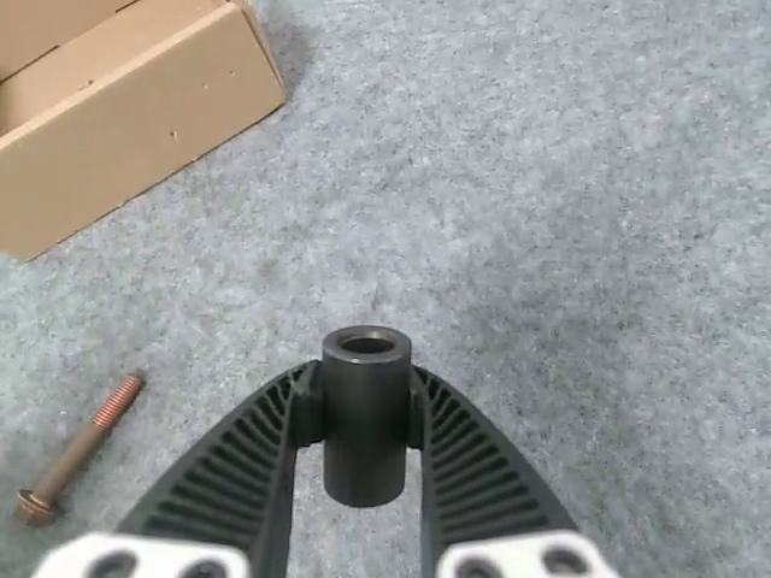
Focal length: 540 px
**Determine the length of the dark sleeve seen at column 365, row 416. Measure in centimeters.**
4.2 cm

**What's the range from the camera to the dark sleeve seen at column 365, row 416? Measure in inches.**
4.7 in

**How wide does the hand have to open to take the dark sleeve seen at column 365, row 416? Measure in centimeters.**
1.9 cm

